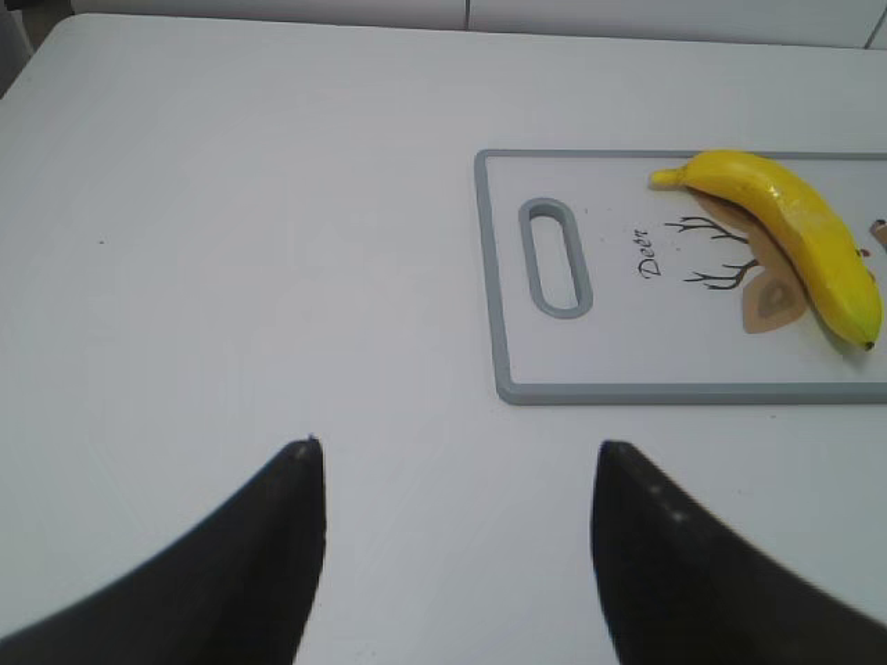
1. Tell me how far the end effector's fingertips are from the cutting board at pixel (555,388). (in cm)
I'd put it at 27.9 cm.
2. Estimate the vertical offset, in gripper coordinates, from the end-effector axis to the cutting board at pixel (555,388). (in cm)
It's 10.6 cm down in the gripper's frame.
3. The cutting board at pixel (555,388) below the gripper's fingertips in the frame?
No.
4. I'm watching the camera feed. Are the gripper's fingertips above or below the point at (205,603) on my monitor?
In the photo, the gripper's fingertips are above the point at (205,603).
